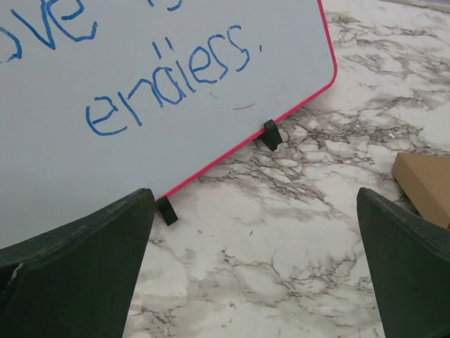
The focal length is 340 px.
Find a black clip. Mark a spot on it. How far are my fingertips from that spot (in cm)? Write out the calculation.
Where the fingertips would meet: pixel (254, 195), depth ~ 14.9 cm
Black clip: pixel (164, 207), depth ~ 34.4 cm
Ahead = object depth - fingertip depth = 34.4 - 14.9 = 19.5 cm
Right of the fingertips ~ -10.1 cm
Down from the fingertips ~ 3.6 cm
Distance = sqrt(ahead**2 + right**2 + down**2) = sqrt(19.5**2 + (-10.1)**2 + 3.6**2) = 22.3 cm
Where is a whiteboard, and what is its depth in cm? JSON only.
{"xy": [120, 65], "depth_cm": 30.3}
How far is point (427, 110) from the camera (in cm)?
50.9
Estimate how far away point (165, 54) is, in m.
0.324
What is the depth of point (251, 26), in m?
0.372
